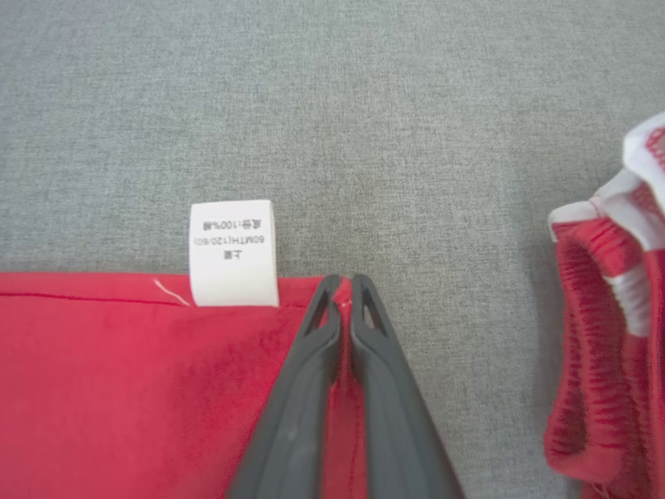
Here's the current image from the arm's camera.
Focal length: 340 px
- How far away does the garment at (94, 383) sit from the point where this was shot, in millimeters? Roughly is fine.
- roughly 117 mm
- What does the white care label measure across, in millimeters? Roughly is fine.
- roughly 25 mm
